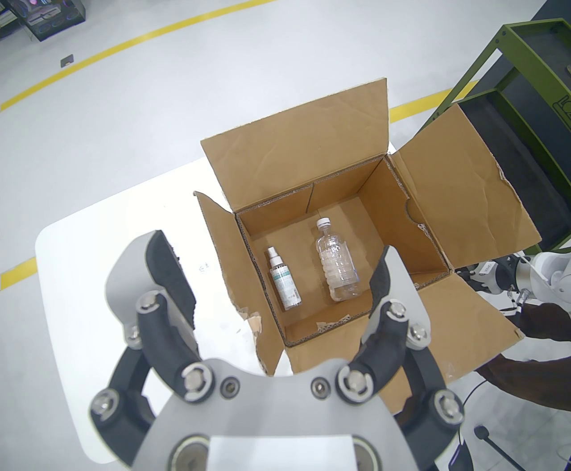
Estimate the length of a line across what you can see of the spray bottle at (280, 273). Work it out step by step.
True size ≈ 13.9 cm
Edge pixels: (270, 247), (293, 306)
Size in the image = √((293 − 270)² + (306 − 247)²) = 63 px
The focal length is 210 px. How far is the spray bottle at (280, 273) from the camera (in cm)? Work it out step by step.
Distance = focal length × true size ÷ size in the image = 210 × 13.9 ÷ 63 = 46.3 cm
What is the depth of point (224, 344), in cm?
46.7
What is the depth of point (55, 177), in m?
1.234
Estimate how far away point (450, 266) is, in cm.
33.6
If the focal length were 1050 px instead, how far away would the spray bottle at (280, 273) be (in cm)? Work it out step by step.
Distance = focal length × true size ÷ size in the image = 1050 × 13.9 ÷ 63 = 231.7 cm
